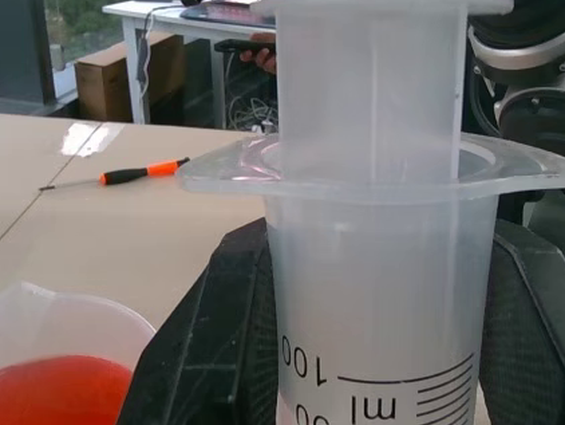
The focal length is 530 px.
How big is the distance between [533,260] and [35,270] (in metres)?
0.403

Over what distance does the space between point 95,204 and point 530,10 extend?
0.392 m

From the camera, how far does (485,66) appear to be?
288mm

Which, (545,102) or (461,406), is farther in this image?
(545,102)

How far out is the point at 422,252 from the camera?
2.80 inches

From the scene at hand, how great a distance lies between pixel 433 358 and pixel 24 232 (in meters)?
0.439

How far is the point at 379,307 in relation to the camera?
73 mm

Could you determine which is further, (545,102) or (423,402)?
(545,102)

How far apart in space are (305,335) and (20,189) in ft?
1.613

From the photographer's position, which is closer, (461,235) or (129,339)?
(461,235)

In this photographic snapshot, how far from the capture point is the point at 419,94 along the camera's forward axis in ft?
0.229

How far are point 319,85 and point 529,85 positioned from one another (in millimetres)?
250

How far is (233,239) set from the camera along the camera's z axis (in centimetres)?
8.8

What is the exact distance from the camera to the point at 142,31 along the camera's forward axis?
4.065 ft

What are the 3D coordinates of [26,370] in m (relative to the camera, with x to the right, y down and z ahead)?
(-0.105, 0.065, 0.226)

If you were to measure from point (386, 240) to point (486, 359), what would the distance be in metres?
0.029

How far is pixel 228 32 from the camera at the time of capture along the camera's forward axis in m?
1.156

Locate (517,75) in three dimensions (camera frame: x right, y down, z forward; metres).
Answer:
(0.128, -0.075, 0.278)

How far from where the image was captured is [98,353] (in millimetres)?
232

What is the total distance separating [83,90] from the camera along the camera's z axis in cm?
133.5

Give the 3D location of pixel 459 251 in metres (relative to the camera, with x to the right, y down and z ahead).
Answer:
(0.025, 0.005, 0.073)
